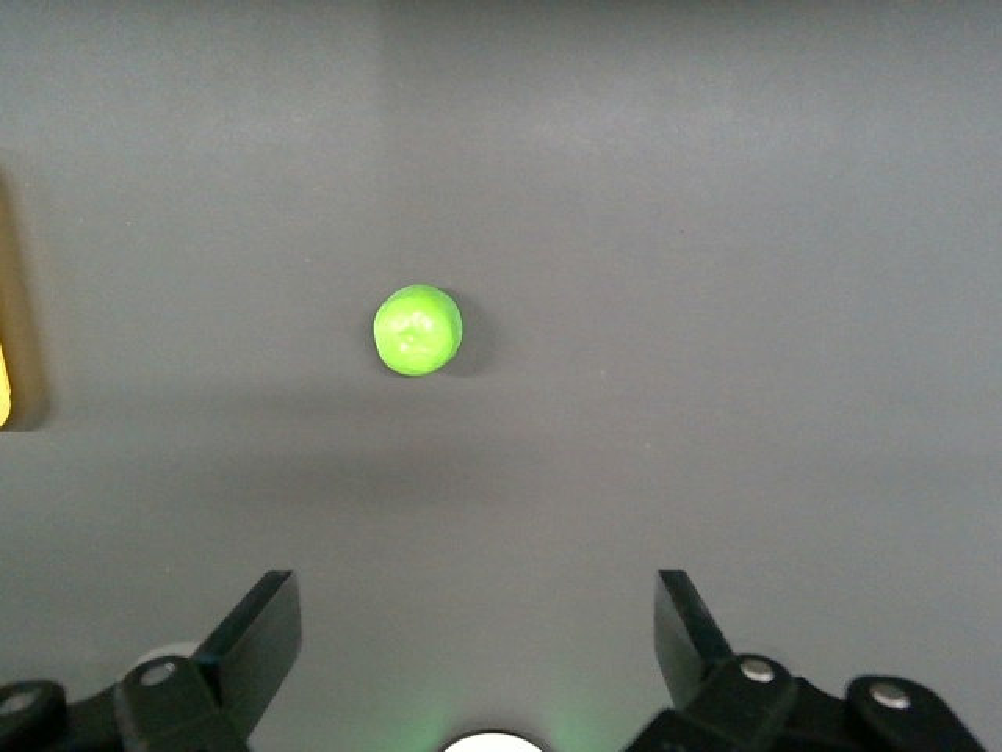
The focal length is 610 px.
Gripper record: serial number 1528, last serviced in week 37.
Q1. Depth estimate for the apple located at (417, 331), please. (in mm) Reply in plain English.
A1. The range from the camera to the apple located at (417, 331) is 494 millimeters.

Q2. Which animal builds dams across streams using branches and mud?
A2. The beaver builds dams across streams using branches and mud.

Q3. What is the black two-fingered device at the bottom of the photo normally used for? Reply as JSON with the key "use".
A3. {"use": "gripping and picking up objects"}

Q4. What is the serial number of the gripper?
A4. The gripper's serial number is 1528.

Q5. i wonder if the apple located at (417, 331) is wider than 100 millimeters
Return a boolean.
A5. false

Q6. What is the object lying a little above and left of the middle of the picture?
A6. A shiny, round green object, like a toy apple

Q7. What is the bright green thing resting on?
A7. The bright green thing is resting on a plain grey surface.

